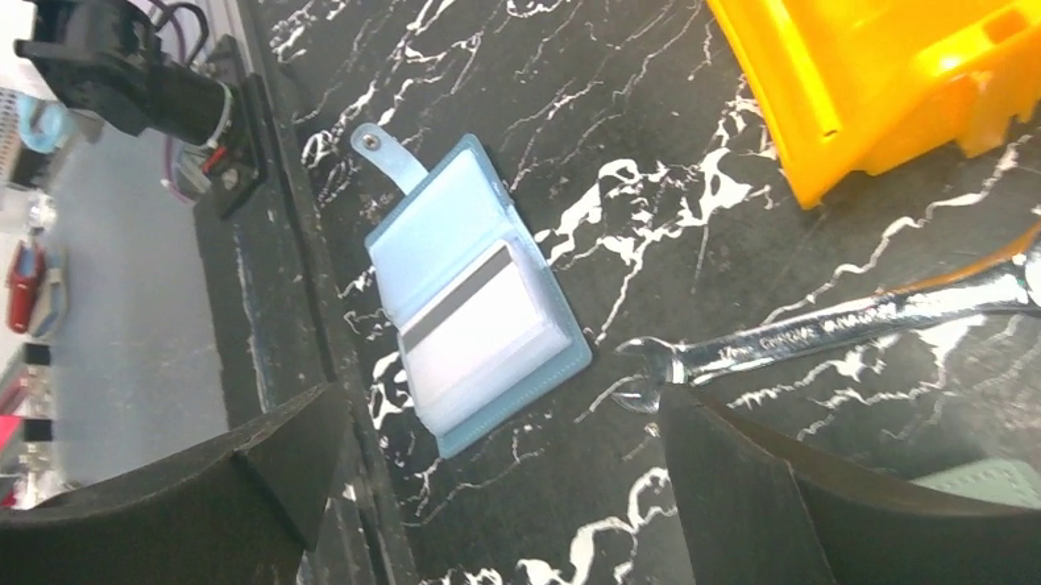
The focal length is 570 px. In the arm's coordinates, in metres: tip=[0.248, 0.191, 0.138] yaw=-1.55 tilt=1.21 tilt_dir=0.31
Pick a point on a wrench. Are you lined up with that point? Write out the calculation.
Wrench: at (1013, 282)
Where the gripper would land if lowered vertically: (660, 417)
Gap right in the picture ≈ 0.125 m
Gap up in the picture ≈ 0.036 m
Picture right, in the arm's axes = (cos(yaw), sin(yaw)) = (cos(-1.55), sin(-1.55)) = (0.021, -1.000)
Picture up, in the arm's axes = (-sin(yaw), cos(yaw)) = (1.000, 0.021)
Move = gap right × picture right + gap up × picture up = 0.125 × (0.021, -1.000) + 0.036 × (1.000, 0.021) = (0.039, -0.124) m
Target = tip + move = (0.248, 0.191) + (0.039, -0.124) = (0.287, 0.067) m
Distance to move = √(0.039² + (-0.124)²) = 0.130 m
Lined up (within 0.02 m)? 0.130 ≥ 0.02, so no
